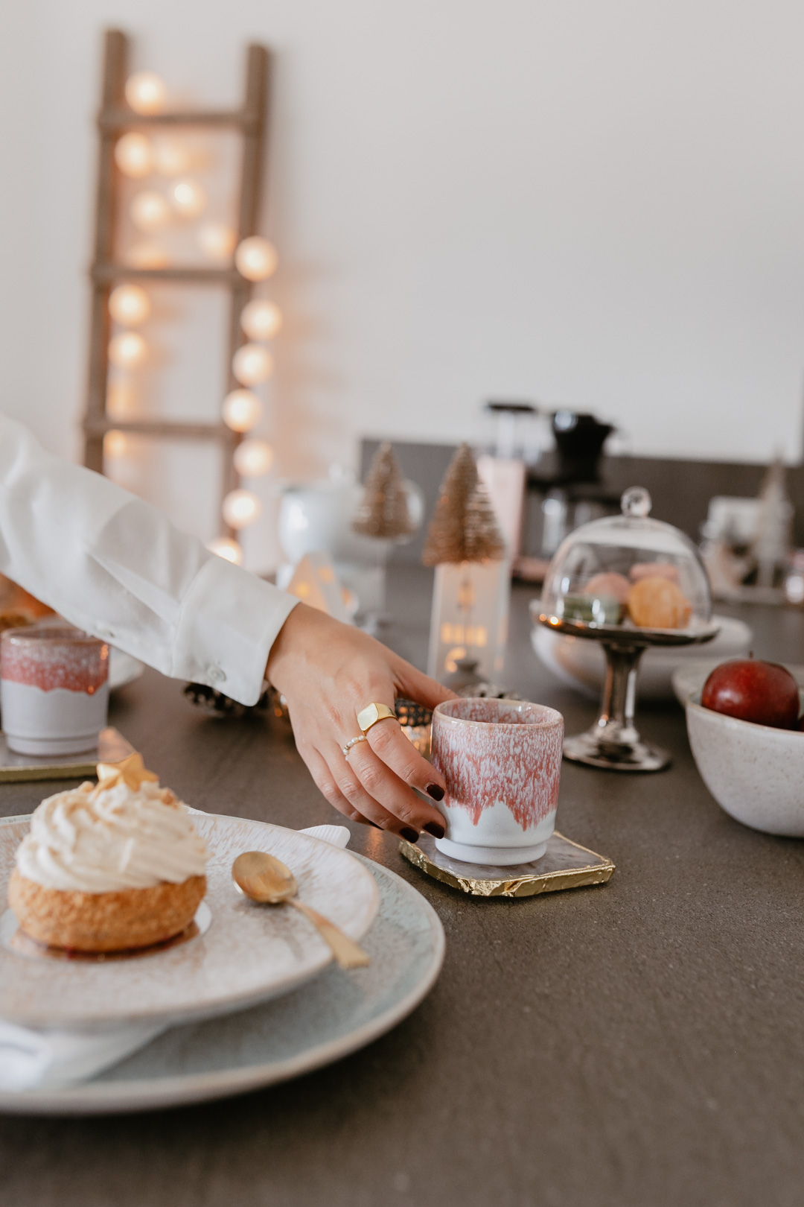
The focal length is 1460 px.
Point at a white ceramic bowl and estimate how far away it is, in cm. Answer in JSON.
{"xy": [651, 665], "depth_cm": 129.7}
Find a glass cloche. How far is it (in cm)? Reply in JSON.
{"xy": [626, 615], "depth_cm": 108.9}
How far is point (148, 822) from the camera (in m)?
0.736
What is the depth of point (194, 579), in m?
0.952
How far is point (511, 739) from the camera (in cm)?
83.1
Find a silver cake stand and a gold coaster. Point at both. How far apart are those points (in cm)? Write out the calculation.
Silver cake stand: pixel (621, 693), depth ≈ 113.0 cm
Gold coaster: pixel (515, 876), depth ≈ 84.2 cm
Difference across the image ≈ 13.7 cm
Depth difference = 113.0 - 84.2 = 28.8 cm
Straight-line distance = √(difference across the image² + depth difference²) = √(13.7² + 28.8²) = 31.9 cm
